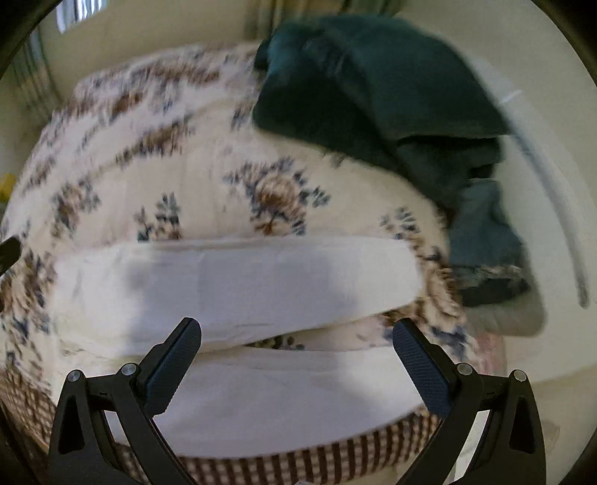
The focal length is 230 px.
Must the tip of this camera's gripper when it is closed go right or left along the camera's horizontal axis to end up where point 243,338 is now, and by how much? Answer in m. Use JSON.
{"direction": "left", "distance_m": 0.069}

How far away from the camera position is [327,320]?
0.30 metres

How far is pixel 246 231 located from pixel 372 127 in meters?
0.31

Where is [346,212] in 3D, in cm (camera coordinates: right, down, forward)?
(7.8, -6.4, 36.2)

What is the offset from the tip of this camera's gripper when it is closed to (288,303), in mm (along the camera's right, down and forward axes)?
(-13, 31, 166)

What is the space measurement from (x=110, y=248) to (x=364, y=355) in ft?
1.33

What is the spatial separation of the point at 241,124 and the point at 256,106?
4.5cm

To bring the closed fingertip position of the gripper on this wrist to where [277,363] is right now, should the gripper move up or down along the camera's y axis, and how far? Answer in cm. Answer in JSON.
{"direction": "down", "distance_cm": 10.5}

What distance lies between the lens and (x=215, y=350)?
254 millimetres

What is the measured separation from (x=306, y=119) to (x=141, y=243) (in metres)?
0.35

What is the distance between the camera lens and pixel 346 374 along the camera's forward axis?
0.27m

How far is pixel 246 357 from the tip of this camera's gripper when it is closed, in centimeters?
17.5

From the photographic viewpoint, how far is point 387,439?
0.778 feet

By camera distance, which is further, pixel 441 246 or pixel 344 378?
pixel 441 246

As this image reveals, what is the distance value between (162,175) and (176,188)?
42mm

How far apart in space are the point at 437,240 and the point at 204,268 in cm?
41.5

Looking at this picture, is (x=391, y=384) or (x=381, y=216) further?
(x=381, y=216)

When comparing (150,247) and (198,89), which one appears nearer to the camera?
(150,247)

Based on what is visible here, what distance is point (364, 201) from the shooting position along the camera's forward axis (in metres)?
0.38

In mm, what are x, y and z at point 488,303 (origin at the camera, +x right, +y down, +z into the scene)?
(424, 114, 367)

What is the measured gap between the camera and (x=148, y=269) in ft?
0.87

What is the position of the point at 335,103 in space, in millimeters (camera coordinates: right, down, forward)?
(70, -273, 355)

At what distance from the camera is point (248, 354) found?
26.2 centimetres

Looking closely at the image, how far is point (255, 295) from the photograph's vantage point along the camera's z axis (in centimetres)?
28.9

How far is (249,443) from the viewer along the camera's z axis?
0.21 metres
